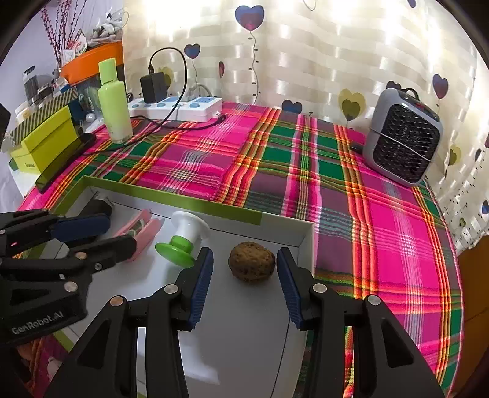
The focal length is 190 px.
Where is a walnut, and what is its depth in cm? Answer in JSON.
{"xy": [252, 265], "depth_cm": 11.4}
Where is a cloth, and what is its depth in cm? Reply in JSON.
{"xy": [306, 171], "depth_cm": 21.8}
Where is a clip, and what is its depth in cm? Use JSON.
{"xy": [142, 228], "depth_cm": 13.9}
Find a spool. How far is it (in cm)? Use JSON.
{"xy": [185, 237], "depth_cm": 12.4}
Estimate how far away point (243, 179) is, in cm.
20.3
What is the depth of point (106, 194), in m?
0.150
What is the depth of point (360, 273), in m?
0.133
